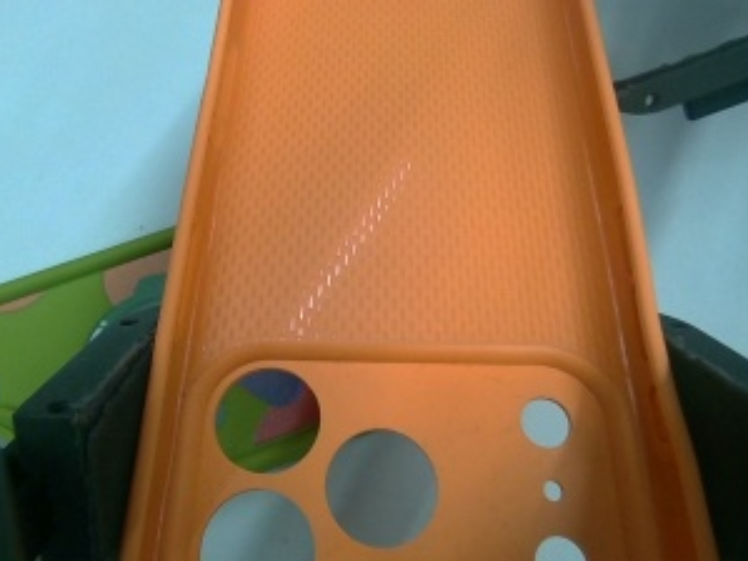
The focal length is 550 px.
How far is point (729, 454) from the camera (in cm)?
6.6
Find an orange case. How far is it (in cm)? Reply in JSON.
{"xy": [409, 261], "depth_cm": 8.7}
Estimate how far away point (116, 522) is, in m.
0.07
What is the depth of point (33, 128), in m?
0.19
